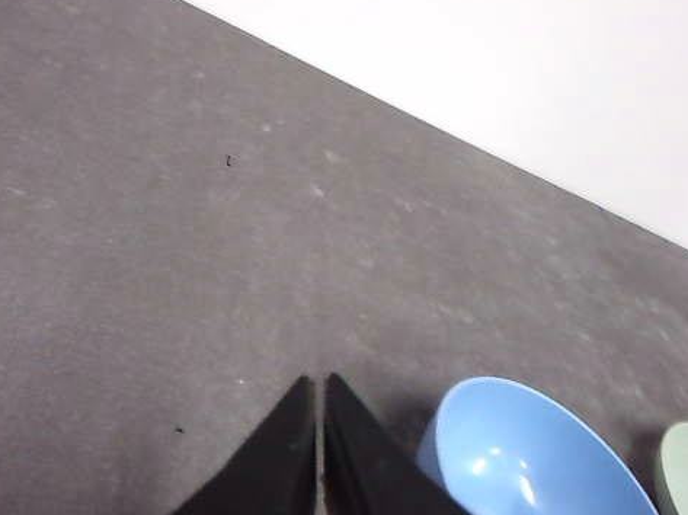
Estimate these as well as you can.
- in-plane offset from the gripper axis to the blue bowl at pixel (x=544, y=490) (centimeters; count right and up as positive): (12, -18)
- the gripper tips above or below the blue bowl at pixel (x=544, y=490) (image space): above
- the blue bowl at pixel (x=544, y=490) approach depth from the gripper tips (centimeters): 18
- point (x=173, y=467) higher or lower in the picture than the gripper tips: lower
